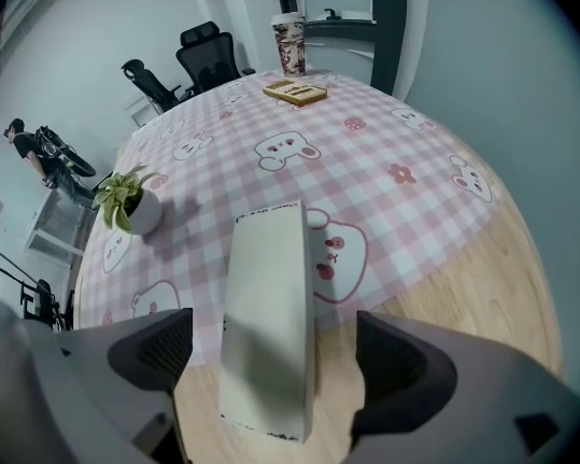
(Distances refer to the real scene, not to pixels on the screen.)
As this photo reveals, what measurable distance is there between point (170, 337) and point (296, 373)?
69mm

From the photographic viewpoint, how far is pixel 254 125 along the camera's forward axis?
0.255 m

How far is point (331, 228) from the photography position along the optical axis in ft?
0.497

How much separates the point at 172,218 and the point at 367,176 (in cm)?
24.6

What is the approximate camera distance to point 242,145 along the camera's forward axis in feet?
0.750

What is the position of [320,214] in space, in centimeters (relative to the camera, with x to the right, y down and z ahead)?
(3.0, -1.7, 15.9)

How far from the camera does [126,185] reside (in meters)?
0.127

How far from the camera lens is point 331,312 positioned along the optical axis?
11.9cm

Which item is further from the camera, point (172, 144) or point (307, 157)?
point (172, 144)

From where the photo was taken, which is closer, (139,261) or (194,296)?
(194,296)

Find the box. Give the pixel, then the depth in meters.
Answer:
(267,311), 0.096 meters

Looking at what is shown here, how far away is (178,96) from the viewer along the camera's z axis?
1366 millimetres

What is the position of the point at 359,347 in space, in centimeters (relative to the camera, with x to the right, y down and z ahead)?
(3.8, 6.1, 7.3)

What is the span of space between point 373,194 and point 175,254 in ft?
0.742

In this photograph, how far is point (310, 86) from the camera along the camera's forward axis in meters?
0.289

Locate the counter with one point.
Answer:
(469, 279)

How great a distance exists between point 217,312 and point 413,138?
34.4cm

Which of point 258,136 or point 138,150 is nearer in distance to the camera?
point 258,136

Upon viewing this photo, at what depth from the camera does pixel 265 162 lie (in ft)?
0.670
